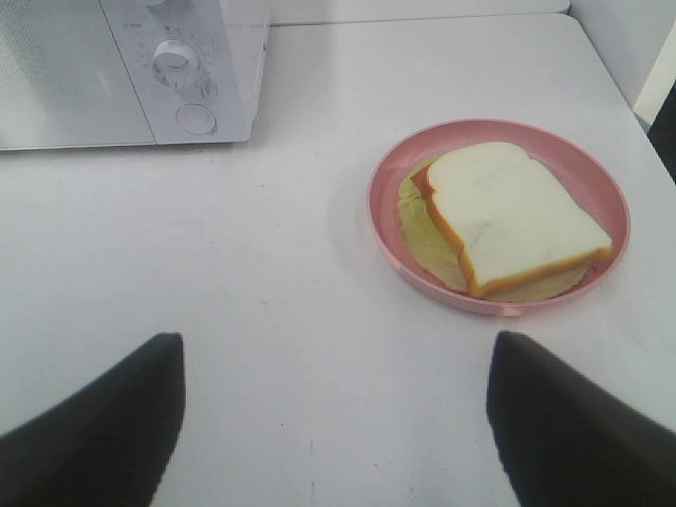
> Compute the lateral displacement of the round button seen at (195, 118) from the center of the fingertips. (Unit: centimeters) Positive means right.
-12.5
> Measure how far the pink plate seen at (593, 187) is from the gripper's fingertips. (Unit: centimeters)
40.3
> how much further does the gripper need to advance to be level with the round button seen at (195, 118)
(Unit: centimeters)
40.4
